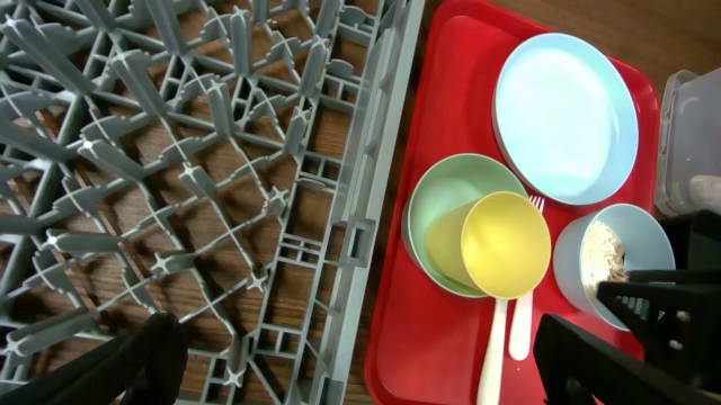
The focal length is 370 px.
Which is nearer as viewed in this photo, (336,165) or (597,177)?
(336,165)

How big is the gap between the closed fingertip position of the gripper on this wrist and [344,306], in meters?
0.13

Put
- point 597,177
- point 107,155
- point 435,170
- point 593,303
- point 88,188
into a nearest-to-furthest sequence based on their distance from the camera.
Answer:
point 107,155 < point 88,188 < point 435,170 < point 593,303 < point 597,177

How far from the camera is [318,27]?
313 millimetres

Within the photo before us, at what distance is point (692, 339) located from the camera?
22.5 centimetres

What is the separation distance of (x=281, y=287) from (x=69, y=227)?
6.28 inches

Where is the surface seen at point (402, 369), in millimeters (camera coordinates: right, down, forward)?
(36, 146, 320)

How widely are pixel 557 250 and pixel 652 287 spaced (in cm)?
11.9

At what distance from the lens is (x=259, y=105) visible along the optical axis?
281 mm

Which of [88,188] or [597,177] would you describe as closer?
[88,188]

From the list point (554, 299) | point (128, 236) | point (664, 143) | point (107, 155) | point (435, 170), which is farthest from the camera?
point (664, 143)

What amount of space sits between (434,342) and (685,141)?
1.296 feet

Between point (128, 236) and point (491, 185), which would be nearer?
point (128, 236)

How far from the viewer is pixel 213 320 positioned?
280 mm

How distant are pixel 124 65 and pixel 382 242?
22.5 cm

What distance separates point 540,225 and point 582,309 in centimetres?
15.2

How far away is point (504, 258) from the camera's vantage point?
0.30 m

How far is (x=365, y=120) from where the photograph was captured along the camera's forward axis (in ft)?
0.92

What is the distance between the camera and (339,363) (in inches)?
8.24

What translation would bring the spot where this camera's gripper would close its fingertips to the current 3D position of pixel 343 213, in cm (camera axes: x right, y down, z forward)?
(-1.2, -2.7, 17.5)

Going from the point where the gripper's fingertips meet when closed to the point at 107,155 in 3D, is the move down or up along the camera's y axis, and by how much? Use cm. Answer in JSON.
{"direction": "up", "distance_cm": 6.1}

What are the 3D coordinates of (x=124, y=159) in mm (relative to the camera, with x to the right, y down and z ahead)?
(-148, -28, 226)

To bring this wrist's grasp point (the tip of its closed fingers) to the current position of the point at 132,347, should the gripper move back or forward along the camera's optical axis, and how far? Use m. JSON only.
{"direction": "back", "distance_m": 0.021}

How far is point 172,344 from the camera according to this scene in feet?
0.29

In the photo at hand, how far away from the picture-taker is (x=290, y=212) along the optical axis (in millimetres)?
298

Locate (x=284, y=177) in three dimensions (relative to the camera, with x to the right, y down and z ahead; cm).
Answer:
(-6.5, -2.2, 30.8)

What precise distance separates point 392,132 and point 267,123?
123 millimetres
